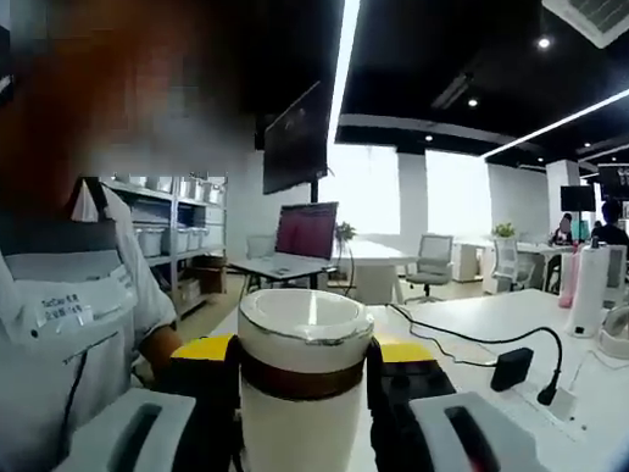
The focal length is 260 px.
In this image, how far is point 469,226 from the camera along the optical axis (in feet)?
14.569

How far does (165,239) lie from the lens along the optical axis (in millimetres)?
1957

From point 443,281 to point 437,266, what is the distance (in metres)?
0.202

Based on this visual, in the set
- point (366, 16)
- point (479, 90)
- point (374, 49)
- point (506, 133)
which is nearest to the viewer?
point (366, 16)

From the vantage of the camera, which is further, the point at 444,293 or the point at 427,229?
the point at 427,229

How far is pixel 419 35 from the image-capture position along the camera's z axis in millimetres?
1892

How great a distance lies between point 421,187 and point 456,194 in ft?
2.567

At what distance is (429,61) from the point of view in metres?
2.297

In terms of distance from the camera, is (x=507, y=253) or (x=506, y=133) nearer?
(x=507, y=253)

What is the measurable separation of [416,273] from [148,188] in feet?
9.562

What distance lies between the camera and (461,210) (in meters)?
4.462

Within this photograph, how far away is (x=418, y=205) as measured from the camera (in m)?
4.519

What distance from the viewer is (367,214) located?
14.860 feet

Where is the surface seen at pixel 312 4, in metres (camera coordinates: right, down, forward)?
(0.023, -2.053, 1.602)

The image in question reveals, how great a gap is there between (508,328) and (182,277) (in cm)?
275.8

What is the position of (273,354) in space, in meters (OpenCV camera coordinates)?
(-0.014, 0.043, 0.086)

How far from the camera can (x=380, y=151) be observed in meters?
4.593

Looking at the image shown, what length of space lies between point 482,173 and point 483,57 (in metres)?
3.045

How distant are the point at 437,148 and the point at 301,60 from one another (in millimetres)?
3277

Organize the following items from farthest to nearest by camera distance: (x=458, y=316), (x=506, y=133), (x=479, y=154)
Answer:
(x=479, y=154)
(x=506, y=133)
(x=458, y=316)

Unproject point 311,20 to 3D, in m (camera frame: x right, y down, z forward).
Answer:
(0.007, -2.049, 1.822)

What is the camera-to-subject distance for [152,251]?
1810 millimetres
